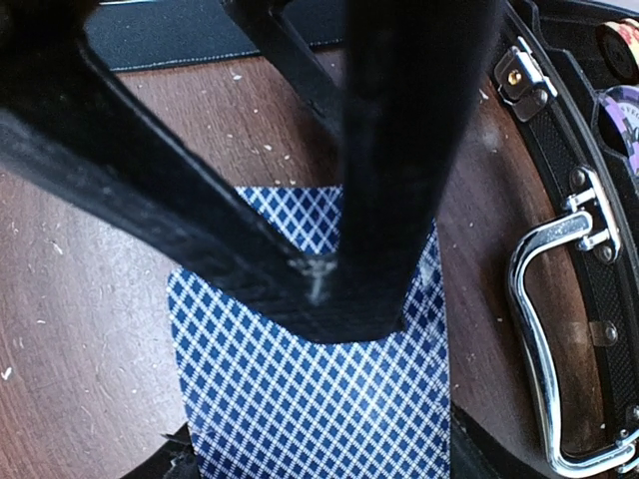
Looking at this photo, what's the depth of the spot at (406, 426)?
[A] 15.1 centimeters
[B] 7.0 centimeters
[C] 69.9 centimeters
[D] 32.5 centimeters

B

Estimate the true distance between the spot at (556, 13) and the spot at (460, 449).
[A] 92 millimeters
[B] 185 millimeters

B

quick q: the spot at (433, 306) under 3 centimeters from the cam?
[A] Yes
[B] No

B

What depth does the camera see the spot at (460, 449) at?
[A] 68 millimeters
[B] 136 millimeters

A

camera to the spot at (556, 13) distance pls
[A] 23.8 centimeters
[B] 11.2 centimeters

B

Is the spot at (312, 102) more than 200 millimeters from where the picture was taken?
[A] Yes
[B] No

B

